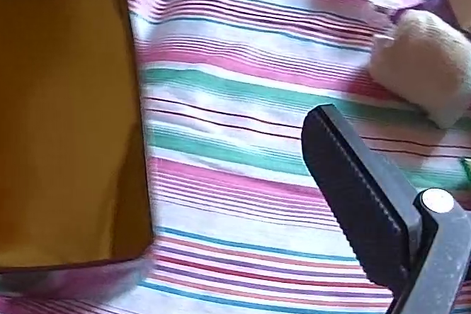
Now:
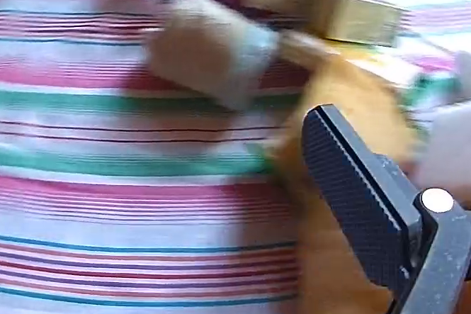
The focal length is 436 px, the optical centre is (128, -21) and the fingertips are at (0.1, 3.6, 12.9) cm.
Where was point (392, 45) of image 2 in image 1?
out of view
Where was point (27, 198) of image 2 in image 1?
[255, 200]
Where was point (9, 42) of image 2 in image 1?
[222, 26]
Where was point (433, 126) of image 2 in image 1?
out of view
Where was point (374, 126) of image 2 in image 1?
out of view
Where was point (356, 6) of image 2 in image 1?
out of view
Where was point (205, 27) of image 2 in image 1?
[439, 42]
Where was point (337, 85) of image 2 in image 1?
out of view
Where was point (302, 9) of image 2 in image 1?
out of view
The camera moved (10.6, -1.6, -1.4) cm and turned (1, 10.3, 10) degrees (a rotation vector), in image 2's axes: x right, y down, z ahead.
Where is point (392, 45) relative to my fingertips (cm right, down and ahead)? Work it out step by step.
Match in image 1: out of view, so can't triangulate
Depth: about 26.8 cm
Right of the camera: about 18.8 cm
Down from the camera: about 4.7 cm
From the fingertips = (right, down, depth) - fingertips = (18.8, 4.7, 26.8) - (0.1, 3.6, 12.9) = (18.7, 1.1, 13.9) cm
Between the fingers? no
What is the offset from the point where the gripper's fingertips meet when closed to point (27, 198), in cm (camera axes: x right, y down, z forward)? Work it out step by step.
Match in image 1: (255, 200)
Lens distortion: too large to triangulate
Depth: about 21.9 cm
Right of the camera: about -5.7 cm
Down from the camera: about 12.4 cm
From the fingertips = (right, down, depth) - fingertips = (-5.7, 12.4, 21.9) - (0.1, 3.6, 12.9) = (-5.8, 8.8, 9.0) cm
Between the fingers? no
